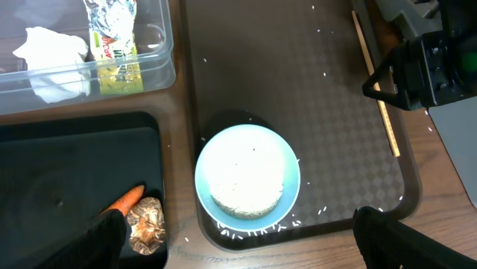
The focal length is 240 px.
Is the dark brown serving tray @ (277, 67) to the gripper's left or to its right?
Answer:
right
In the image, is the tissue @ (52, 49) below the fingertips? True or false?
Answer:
false
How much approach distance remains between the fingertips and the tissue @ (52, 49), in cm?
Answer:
26.1 centimetres
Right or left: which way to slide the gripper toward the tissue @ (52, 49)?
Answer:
left
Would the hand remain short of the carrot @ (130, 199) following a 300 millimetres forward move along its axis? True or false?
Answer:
false
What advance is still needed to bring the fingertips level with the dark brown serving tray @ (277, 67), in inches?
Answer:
11.6 inches
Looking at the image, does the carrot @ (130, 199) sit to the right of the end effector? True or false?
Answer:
false
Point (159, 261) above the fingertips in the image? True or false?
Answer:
false
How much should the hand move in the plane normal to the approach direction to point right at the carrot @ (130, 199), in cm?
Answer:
left 12.9 centimetres and down 12.0 centimetres
